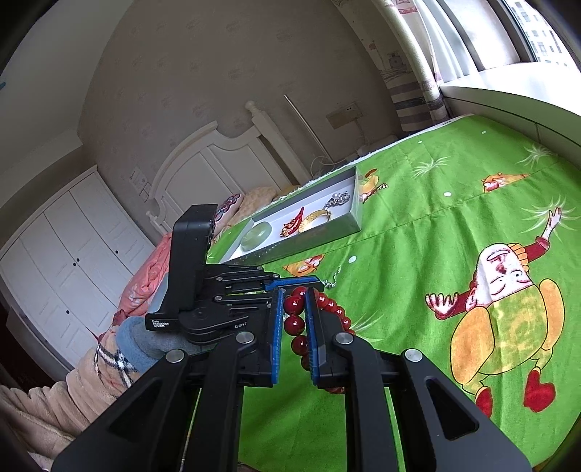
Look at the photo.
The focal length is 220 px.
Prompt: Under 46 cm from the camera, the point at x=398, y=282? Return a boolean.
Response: True

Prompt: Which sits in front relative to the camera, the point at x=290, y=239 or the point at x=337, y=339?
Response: The point at x=337, y=339.

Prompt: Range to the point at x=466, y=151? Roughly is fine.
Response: About 25 cm.

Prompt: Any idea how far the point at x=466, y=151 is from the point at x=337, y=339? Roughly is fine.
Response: About 36 cm.

